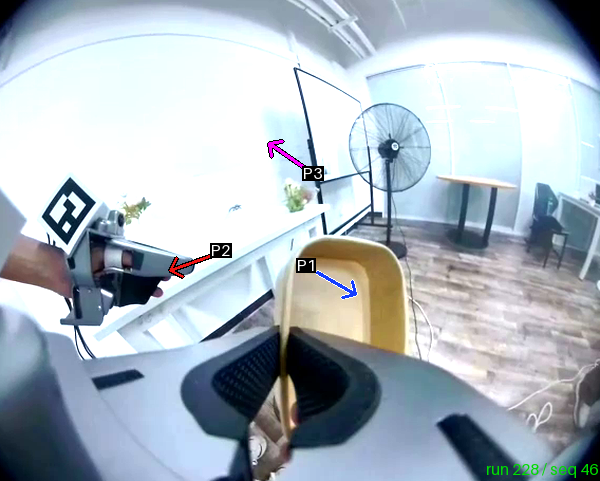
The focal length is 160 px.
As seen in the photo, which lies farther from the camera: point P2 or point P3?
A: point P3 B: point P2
A: point P3
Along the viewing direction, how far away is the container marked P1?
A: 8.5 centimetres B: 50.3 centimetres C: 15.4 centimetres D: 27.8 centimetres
C: 15.4 centimetres
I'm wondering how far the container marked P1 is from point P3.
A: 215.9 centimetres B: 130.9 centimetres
B: 130.9 centimetres
